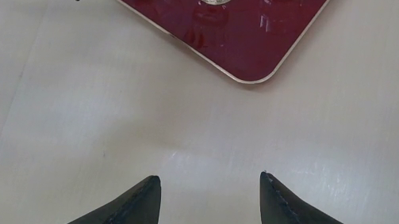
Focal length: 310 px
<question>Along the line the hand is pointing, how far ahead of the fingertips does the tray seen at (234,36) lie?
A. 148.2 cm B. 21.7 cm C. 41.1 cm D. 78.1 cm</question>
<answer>B</answer>
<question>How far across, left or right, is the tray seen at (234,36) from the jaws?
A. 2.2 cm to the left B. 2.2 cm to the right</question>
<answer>B</answer>
